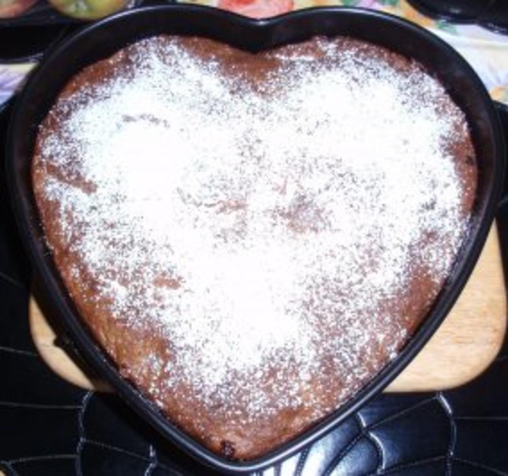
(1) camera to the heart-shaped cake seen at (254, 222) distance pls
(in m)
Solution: 0.628
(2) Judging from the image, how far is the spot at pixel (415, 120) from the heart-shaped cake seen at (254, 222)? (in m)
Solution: 0.113
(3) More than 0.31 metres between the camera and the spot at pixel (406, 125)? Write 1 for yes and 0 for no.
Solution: 1
